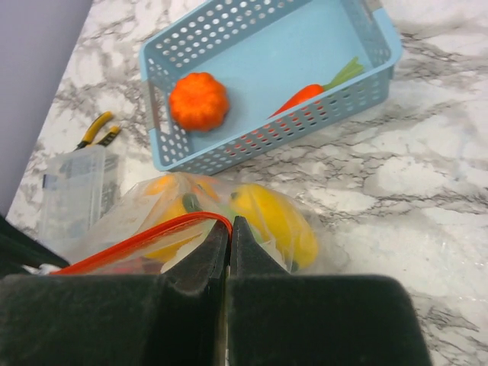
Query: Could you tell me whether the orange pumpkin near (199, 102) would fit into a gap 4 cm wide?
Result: no
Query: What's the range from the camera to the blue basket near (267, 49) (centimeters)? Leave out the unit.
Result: 43.6
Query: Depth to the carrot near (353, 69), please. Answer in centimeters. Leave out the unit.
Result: 34.3
